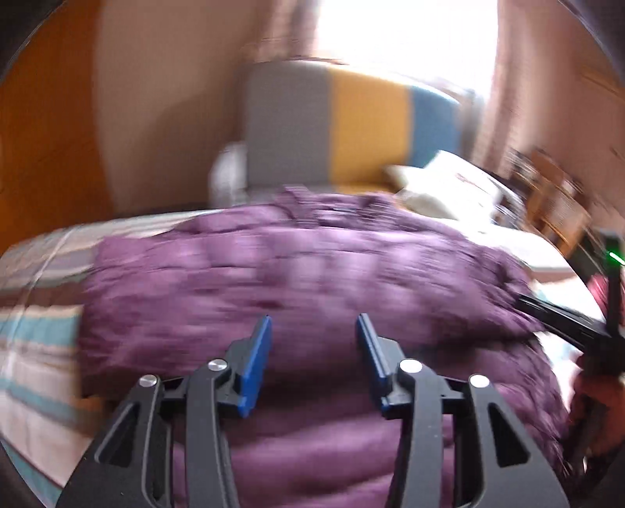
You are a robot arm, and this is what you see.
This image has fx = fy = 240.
Input: I need to know if the jacket at (x=293, y=273) is closer than 30 cm to the camera. Answer yes or no.
Output: Yes
Input: I need to know if the point at (x=508, y=179) is closer than 60 cm to the camera. Answer yes or no.
Output: No
Input: I need to know if the point at (x=325, y=233) is closer than 50 cm to the camera. Answer yes or no.
Output: Yes
Input: I need to know if the point at (x=334, y=270) is closer than 30 cm to the camera. Answer yes or no.
Output: Yes
Input: I need to know if the point at (x=367, y=291) is closer than 7 cm to the camera. Answer yes or no.
Output: No
Input: I need to know if the point at (x=381, y=202) is closer than 90 cm to the camera. Answer yes or no.
Output: Yes
Input: Estimate how far from the lens the point at (x=244, y=129) is. Use centimetres.
Output: 80.8 cm.
